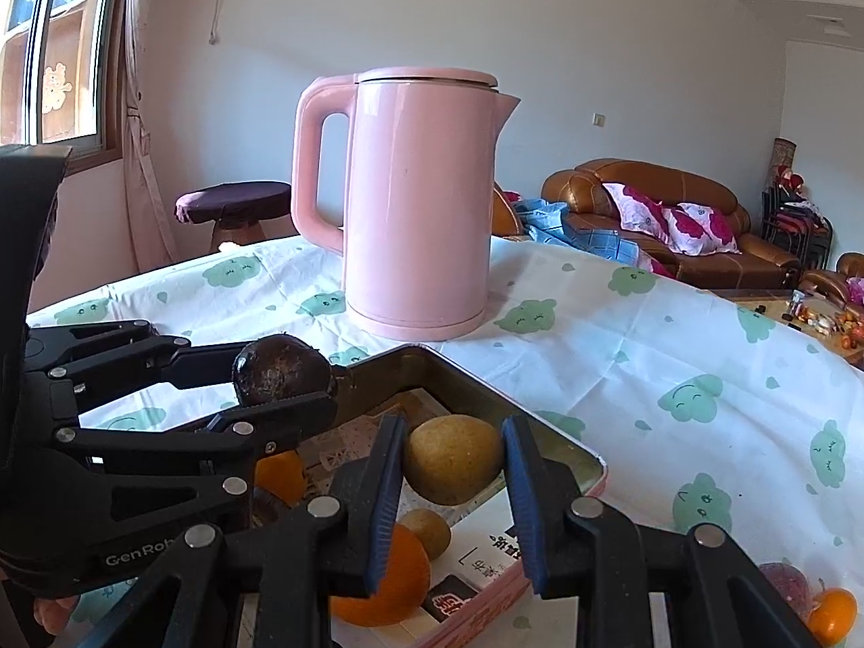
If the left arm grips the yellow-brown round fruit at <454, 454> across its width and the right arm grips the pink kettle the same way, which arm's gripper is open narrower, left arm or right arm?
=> left arm
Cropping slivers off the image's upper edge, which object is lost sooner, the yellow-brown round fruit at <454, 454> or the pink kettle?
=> the pink kettle
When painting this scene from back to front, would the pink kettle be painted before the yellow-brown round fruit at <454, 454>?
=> yes
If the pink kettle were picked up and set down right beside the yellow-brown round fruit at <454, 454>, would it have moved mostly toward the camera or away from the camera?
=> toward the camera
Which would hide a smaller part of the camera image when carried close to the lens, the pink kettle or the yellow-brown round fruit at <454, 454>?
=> the yellow-brown round fruit
